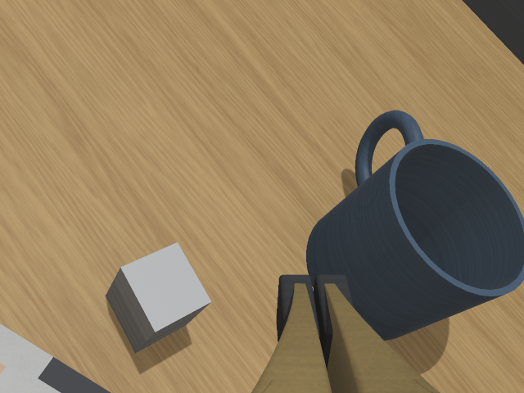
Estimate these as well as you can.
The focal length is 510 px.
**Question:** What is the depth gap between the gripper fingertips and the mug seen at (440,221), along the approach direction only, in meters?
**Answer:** About 0.147 m.

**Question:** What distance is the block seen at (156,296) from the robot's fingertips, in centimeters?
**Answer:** About 9.8 cm.

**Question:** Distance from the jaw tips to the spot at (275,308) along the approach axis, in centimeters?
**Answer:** About 9.9 cm.

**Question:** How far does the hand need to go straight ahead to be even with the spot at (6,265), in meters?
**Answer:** About 0.082 m.

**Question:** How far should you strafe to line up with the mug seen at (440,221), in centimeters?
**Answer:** Right: 9.6 cm.

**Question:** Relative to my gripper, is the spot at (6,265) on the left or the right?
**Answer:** Left.

